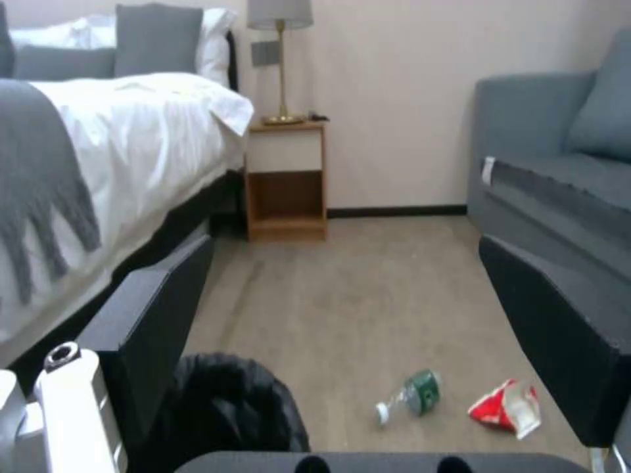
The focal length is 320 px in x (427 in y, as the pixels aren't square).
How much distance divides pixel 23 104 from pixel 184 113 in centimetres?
54.9

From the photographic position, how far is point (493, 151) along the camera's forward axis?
1632 millimetres

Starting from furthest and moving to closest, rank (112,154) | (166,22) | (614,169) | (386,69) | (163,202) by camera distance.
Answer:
1. (386,69)
2. (166,22)
3. (614,169)
4. (163,202)
5. (112,154)

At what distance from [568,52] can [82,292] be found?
7.258 ft

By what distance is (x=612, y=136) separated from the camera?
4.201 feet

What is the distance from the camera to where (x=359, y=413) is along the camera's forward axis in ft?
2.389

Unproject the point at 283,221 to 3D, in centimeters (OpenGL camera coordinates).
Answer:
(-17.8, 7.5, -168.3)

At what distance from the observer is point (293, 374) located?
2.766ft

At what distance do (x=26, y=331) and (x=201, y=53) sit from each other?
1.354m

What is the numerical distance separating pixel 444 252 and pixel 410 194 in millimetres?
490

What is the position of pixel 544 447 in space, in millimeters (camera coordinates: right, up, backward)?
(458, -312, -644)

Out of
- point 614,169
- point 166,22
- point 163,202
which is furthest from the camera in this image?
point 166,22

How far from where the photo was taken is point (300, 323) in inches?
40.72

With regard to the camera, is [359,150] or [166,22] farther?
[359,150]

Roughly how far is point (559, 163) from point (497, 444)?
1014 millimetres

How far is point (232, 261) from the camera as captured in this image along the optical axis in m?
1.466

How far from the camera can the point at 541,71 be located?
5.578 ft

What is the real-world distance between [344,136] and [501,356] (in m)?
1.231

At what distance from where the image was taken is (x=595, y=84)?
1.468 meters

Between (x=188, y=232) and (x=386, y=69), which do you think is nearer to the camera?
(x=188, y=232)

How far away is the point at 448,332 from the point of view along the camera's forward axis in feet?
3.169

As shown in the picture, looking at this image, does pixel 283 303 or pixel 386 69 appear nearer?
pixel 283 303

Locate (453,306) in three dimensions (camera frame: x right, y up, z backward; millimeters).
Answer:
(460, -166, -1084)
